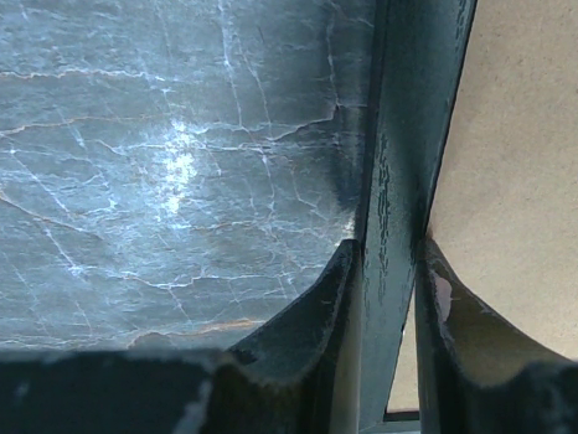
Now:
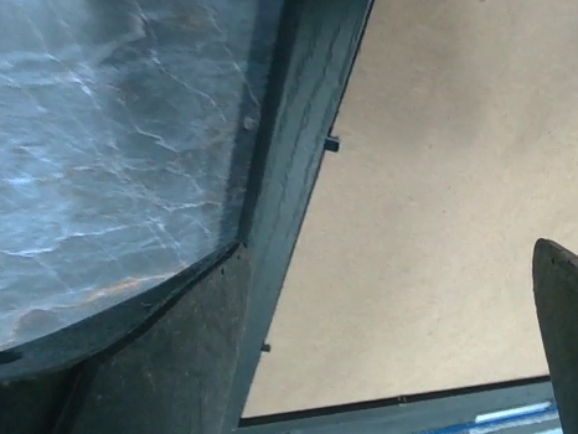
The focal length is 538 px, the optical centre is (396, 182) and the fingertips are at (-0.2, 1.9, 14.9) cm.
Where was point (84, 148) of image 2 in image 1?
[245, 206]
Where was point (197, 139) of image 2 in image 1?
[348, 212]
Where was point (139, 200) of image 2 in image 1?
[277, 255]
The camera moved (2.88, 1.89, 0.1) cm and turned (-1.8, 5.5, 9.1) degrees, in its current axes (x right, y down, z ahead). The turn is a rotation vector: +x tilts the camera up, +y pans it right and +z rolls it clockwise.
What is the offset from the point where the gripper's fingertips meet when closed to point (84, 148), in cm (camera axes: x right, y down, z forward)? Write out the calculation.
In image 1: (245, 206)
Lens distortion: small
Corrected for the turn = (245, 206) rotated by (1.8, -5.5, -9.1) degrees = (193, 218)
Disparity in x = 193 − 84 = 109 px
Pixels from centre = 193 − 396 = -203 px
Depth = (focal length × move right − pixels from centre × move ahead) / disparity = (538 × 2.88 − (-203) × 0.1) / 109 = (1549.44 − (-20.3)) / 109 = 1569.74 / 109 = 14.4 cm
Right of the camera = (x − centre x) × depth / focal length = (84 − 396) × 14.4 / 538 = -8.4 cm
Down from the camera = (y − centre y) × depth / focal length = (148 − 182) × 14.4 / 538 = -0.9 cm
Offset = (right, down, depth) − fingertips = (-8.4, -0.9, 14.4) − (-0.2, 1.9, 14.9) = (-8.2, -2.8, -0.5) cm
Would closing now pinch that exact spot? no
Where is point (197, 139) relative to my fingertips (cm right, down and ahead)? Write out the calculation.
In image 1: (348, 212)
Lens distortion: small
Corrected for the turn = (348, 212) rotated by (1.8, -5.5, -9.1) degrees = (300, 207)
Disparity in x = 300 − 197 = 103 px
Pixels from centre = 300 − 396 = -96 px
Depth = (focal length × move right − pixels from centre × move ahead) / disparity = (538 × 2.88 − (-96) × 0.1) / 103 = (1549.44 − (-9.6)) / 103 = 1559.04 / 103 = 15.1 cm
Right of the camera = (x − centre x) × depth / focal length = (197 − 396) × 15.1 / 538 = -5.6 cm
Down from the camera = (y − centre y) × depth / focal length = (139 − 182) × 15.1 / 538 = -1.2 cm
Offset = (right, down, depth) − fingertips = (-5.6, -1.2, 15.1) − (-0.2, 1.9, 14.9) = (-5.4, -3.1, 0.2) cm
Would closing now pinch that exact spot? no
